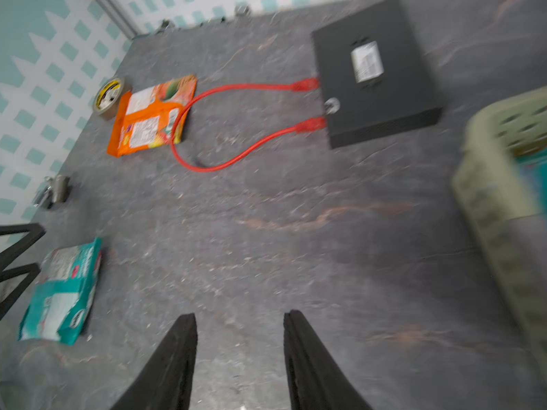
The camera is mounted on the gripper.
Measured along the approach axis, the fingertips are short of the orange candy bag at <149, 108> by 38 cm.
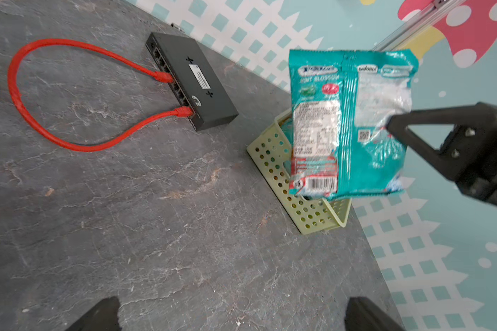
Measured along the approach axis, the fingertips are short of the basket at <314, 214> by 28 cm.
